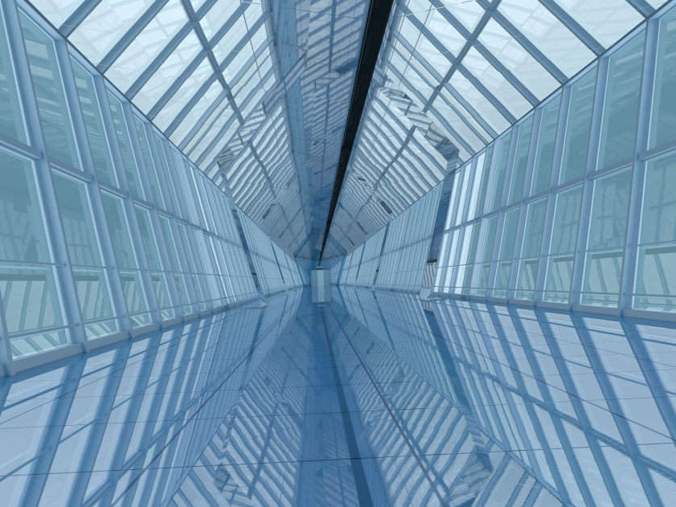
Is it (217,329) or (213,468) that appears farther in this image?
(217,329)

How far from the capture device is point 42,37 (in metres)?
32.6

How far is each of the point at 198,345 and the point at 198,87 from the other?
5.57 m

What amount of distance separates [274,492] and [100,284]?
23499 millimetres

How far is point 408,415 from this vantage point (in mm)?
3713

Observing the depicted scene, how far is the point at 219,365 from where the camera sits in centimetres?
620

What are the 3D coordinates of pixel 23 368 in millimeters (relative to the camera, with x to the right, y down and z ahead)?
(-2777, 966, 6520)

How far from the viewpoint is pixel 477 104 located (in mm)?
14350

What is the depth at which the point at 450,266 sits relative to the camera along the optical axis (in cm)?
2088

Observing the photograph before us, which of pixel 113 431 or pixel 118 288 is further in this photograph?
pixel 118 288

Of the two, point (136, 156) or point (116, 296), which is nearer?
point (116, 296)

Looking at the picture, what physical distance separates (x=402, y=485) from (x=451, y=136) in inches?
631

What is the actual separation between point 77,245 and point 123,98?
13.0 meters

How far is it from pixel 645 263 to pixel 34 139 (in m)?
28.2

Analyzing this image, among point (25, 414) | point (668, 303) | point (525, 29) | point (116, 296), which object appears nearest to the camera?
point (25, 414)

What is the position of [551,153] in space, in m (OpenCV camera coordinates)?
(10.37, -4.72, 33.29)

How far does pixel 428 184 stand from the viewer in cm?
2944

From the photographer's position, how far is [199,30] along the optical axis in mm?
8959

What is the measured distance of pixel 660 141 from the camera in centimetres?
3336

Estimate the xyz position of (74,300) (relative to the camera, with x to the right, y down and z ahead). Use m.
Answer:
(-2.99, 0.51, 8.16)

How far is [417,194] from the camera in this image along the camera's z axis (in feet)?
109

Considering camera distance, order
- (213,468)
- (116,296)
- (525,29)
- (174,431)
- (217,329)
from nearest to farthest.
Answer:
(213,468), (174,431), (525,29), (116,296), (217,329)

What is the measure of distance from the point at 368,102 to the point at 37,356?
6.87m
